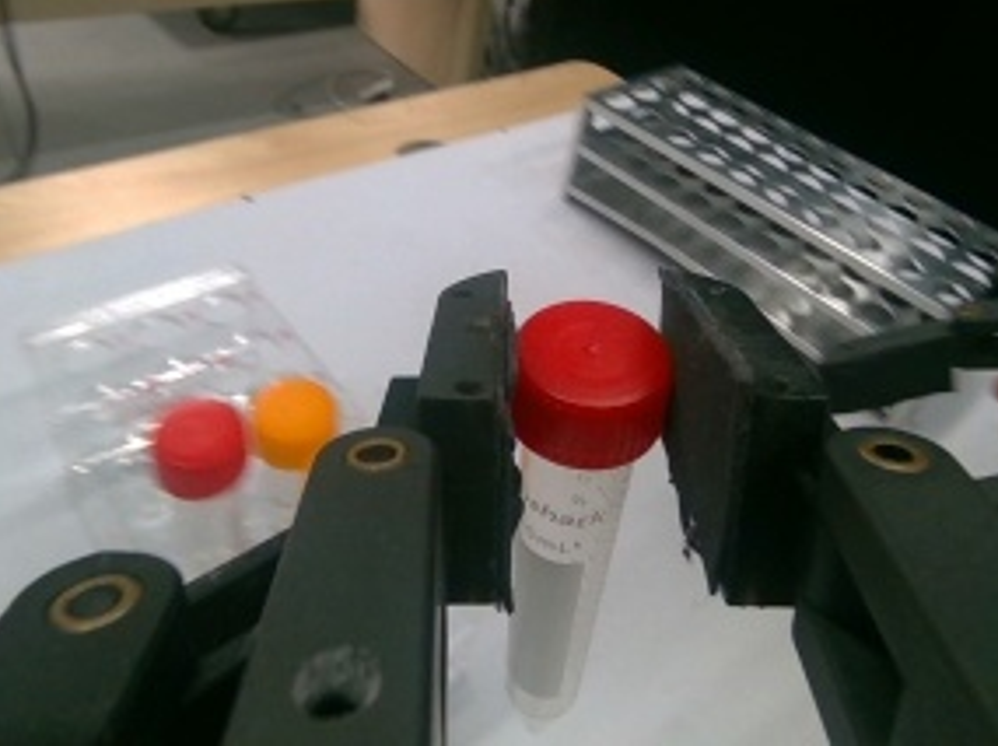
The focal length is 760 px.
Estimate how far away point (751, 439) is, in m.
0.08
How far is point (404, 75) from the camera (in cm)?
215.3
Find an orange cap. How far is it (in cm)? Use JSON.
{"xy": [292, 408], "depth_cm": 18.1}
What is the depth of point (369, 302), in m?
0.40
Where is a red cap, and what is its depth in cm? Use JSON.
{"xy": [593, 387], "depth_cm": 10.0}
